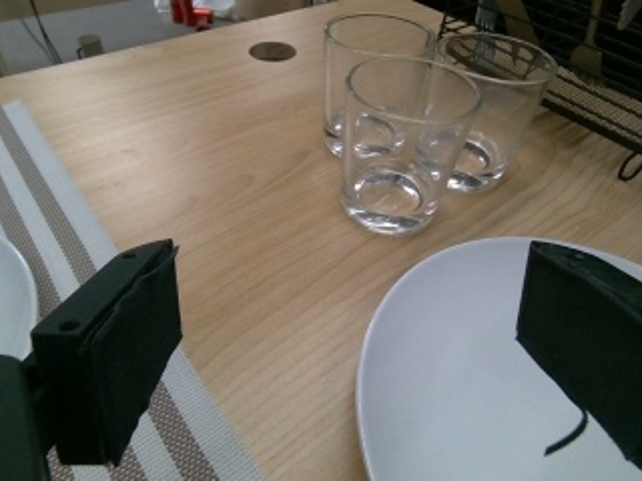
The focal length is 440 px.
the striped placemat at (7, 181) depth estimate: 28.7 cm.
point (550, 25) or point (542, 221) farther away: Point (550, 25).
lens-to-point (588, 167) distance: 34.0 cm.
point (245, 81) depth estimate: 40.3 cm.
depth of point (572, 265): 7.8 cm.
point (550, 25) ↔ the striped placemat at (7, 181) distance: 42.2 cm.
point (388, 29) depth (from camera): 31.3 cm.
